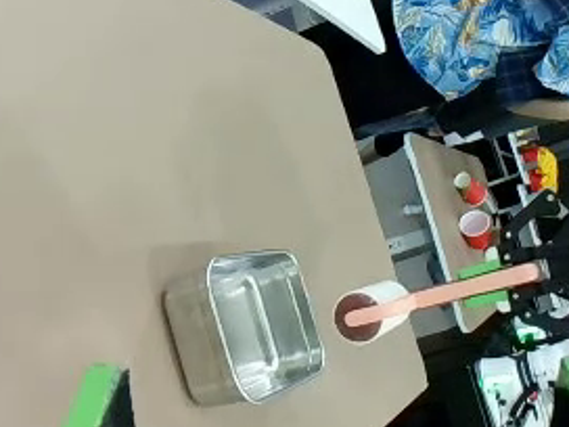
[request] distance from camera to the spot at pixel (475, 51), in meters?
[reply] From the viewpoint of this photo, the spot at pixel (475, 51) is 1.94 m away.
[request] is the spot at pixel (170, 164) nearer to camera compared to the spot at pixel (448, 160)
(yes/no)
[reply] Yes.
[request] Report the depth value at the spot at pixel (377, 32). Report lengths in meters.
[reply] From the viewpoint of this photo, the spot at pixel (377, 32) is 1.70 m away.
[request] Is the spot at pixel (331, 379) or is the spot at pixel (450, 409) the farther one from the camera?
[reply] Between the spot at pixel (331, 379) and the spot at pixel (450, 409), the object deeper in the scene is the spot at pixel (450, 409).
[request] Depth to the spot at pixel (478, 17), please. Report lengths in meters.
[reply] The z-distance from the camera to the spot at pixel (478, 17) is 1.91 m.
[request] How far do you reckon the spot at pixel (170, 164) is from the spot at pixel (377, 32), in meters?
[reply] The segment joining the spot at pixel (170, 164) and the spot at pixel (377, 32) has a length of 1.10 m.
